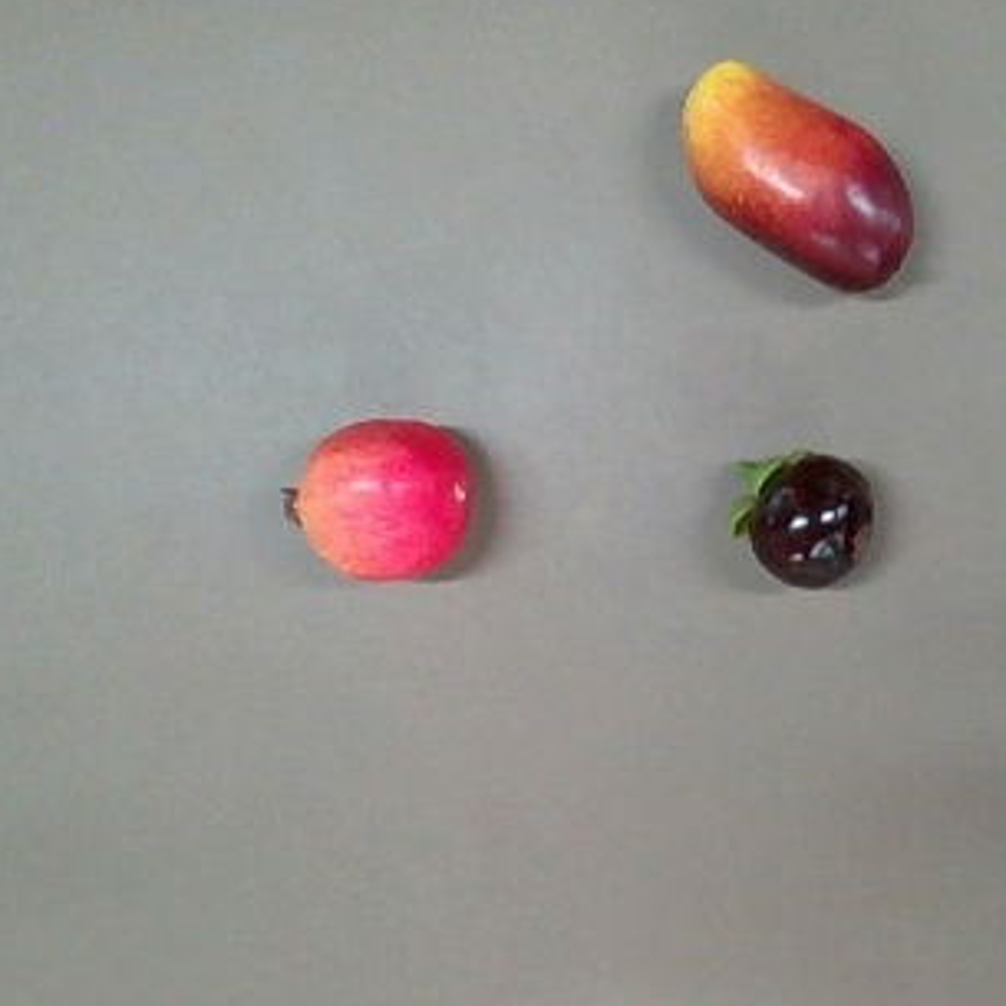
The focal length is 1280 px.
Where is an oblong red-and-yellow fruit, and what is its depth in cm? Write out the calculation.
Position in the image: (783, 166)
Edge pixels: (683, 108), (909, 244)
Apparent size = sqrt((909 - 683)^2 + (244 - 108)^2) = 264 px
Real size: about 11.6 cm
Depth = focal length * real size / apparent size = 1280 * 11.6 / 264 = 56.2 cm
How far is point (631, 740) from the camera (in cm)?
64.5
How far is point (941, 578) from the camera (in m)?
0.623
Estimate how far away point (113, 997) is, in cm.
68.6
